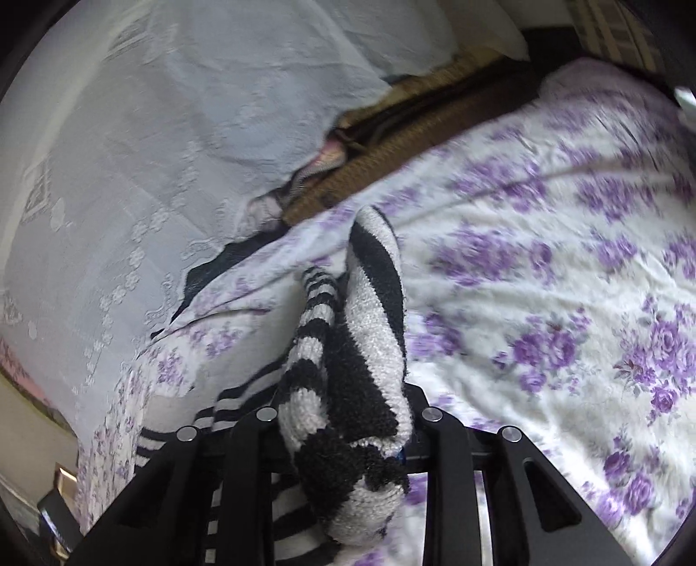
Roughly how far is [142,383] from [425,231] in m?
0.545

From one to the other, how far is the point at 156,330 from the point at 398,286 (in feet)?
2.252

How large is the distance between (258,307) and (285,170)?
0.264 metres

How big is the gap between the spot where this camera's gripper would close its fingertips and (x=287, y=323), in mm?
138

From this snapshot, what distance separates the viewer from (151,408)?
264 mm

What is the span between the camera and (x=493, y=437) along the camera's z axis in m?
0.070

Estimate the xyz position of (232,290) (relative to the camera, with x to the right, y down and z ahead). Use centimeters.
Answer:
(-16.2, -0.8, 34.3)

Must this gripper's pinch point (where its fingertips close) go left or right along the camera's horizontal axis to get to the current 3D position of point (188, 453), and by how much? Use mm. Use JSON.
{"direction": "left", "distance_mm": 50}

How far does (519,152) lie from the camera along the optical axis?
0.197 m

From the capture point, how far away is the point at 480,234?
193 mm

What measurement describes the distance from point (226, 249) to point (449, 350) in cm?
49.3

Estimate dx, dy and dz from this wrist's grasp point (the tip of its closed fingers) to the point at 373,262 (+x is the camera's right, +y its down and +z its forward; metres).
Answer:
(0.010, -0.052, -0.006)

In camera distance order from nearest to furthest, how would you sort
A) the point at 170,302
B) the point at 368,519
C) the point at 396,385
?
the point at 368,519, the point at 396,385, the point at 170,302

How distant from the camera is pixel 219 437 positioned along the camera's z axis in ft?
0.238

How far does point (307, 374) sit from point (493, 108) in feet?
1.967

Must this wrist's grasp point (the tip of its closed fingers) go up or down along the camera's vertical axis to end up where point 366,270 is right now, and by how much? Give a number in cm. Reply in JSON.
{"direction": "up", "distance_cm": 4.8}

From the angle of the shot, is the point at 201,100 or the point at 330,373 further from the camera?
the point at 201,100

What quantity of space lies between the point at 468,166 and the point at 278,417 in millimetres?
266

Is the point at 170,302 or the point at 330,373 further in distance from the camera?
the point at 170,302

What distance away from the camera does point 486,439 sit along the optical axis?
0.071 meters

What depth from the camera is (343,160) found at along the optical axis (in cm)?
47.2

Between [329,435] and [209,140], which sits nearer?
[329,435]

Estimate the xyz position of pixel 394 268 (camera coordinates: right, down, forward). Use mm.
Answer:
(20, -12, 119)

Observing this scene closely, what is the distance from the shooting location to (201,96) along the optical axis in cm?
31.4

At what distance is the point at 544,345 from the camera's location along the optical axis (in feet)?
0.407

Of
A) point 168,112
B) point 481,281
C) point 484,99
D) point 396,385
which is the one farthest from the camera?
point 484,99

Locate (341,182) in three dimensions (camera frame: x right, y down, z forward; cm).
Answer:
(-1.6, -20.4, 45.0)
